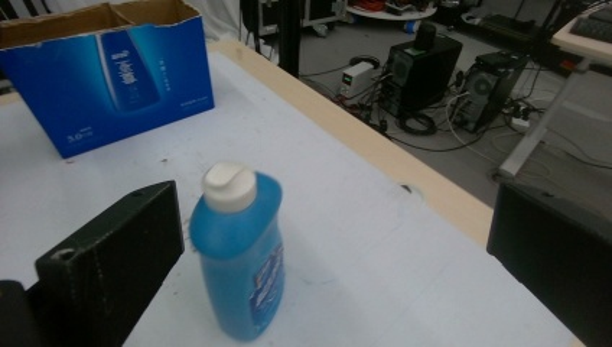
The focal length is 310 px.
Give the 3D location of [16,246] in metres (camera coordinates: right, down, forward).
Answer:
(-0.332, 0.084, 0.359)

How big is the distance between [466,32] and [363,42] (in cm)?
86.8

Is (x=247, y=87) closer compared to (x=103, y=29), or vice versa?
(x=103, y=29)

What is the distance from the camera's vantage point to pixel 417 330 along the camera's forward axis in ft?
1.02

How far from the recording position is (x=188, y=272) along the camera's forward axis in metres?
0.35

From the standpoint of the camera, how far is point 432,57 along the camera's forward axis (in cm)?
156.2

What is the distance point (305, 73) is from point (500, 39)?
154.6 cm

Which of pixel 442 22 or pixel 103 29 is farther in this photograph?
pixel 442 22

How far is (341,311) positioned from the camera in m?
0.32

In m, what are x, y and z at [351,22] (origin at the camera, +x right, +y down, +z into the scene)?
(0.423, -1.386, 2.877)

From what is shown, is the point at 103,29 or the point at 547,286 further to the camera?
the point at 103,29

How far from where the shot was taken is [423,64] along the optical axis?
5.131 feet

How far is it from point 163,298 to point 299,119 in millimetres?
354

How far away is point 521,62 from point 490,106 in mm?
240

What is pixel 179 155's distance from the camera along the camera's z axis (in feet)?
1.58

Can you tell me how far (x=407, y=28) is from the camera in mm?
2689

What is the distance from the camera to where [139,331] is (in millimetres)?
301

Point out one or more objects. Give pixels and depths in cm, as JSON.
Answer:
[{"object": "label", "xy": [266, 284], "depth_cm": 26.4}]
